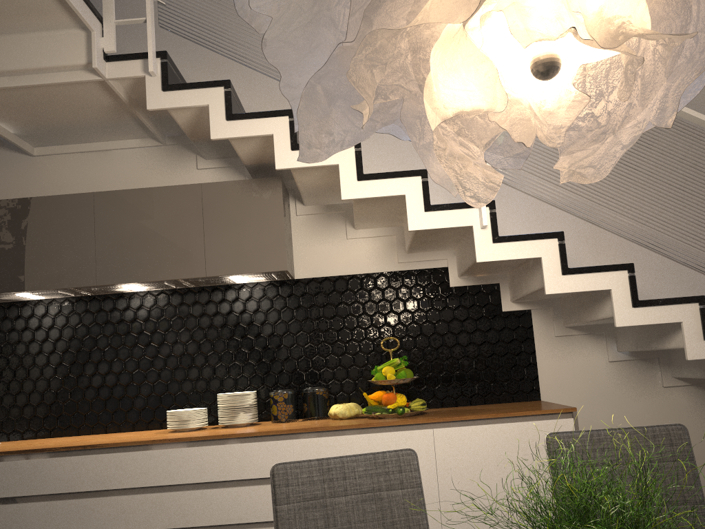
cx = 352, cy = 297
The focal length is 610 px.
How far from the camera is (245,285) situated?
3.65 meters

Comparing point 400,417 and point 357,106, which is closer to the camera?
point 357,106

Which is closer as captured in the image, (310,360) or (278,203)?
(278,203)

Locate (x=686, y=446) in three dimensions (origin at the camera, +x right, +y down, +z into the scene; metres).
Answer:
(1.00, 0.45, 1.84)

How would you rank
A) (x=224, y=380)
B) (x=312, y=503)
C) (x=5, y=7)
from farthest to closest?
(x=224, y=380)
(x=5, y=7)
(x=312, y=503)

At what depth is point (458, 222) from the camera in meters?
2.78

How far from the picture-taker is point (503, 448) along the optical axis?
2939 mm

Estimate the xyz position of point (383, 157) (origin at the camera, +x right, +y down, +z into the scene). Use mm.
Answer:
(188, -863, 3743)

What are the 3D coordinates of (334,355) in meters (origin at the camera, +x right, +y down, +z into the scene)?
(-0.10, 0.34, 3.60)

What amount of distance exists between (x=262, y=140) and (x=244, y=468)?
5.30 ft

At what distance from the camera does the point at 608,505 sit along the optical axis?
1040 millimetres

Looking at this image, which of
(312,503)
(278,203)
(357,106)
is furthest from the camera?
(278,203)

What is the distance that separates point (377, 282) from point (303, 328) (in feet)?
1.70

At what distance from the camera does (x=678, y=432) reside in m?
1.85

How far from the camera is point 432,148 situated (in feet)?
4.57

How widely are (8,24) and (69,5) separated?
0.41 m

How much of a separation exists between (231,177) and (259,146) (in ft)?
2.24

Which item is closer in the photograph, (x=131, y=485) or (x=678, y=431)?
(x=678, y=431)

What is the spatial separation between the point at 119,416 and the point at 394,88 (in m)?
2.97

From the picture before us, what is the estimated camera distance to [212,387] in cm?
359

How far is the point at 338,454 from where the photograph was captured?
295cm

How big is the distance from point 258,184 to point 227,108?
58cm

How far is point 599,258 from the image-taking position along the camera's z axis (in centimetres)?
364
